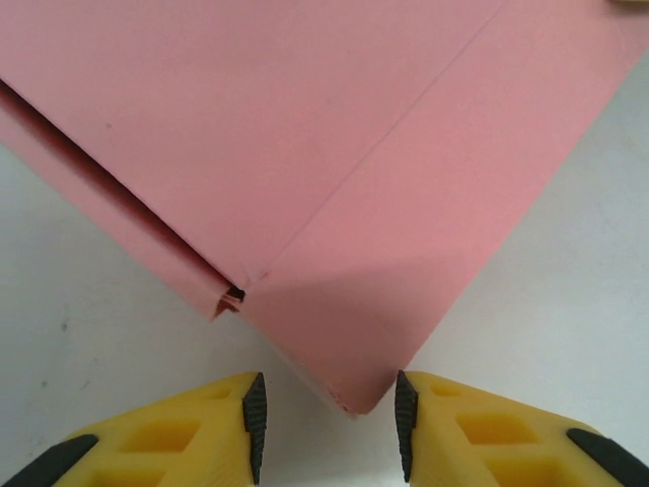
Operator: Please estimate the fingertips' distance from the paper box @ column 335, row 203. A rough figure will do.
Robot: Straight-line range from the fingertips to the paper box @ column 335, row 203: 0.04m.
